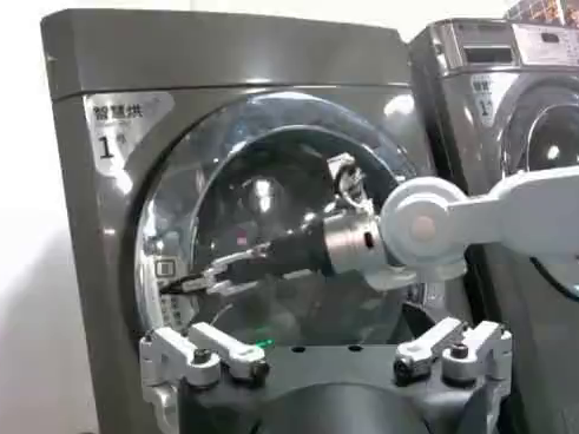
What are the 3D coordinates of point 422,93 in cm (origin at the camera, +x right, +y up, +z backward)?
(30.0, 27.7, -86.5)

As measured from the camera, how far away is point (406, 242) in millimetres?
379

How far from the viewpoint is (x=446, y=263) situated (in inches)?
15.00

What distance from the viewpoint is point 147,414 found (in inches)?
20.09

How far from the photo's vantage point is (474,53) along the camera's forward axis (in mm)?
853

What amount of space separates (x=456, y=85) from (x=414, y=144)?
19.3cm

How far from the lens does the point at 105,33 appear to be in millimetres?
572

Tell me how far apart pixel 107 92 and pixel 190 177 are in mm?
173

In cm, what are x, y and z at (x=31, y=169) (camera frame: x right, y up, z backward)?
(-79.8, 14.7, -121.9)

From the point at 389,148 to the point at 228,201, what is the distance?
0.285m

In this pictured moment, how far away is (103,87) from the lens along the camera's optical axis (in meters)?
0.557

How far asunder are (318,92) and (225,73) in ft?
0.561

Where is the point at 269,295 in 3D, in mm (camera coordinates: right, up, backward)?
(-32, -129, -640)

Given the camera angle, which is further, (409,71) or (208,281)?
(409,71)

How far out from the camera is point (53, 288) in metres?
1.193

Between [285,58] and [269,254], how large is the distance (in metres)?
0.424

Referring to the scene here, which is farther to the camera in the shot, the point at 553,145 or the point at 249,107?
the point at 553,145

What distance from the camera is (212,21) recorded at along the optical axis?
2.111 ft

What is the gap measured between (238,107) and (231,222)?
17.8cm

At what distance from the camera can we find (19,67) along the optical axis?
1249 millimetres

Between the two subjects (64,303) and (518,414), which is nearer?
(518,414)

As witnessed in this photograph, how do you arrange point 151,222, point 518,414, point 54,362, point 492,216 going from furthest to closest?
1. point 54,362
2. point 518,414
3. point 151,222
4. point 492,216

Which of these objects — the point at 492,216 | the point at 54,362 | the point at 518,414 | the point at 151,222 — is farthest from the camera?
the point at 54,362
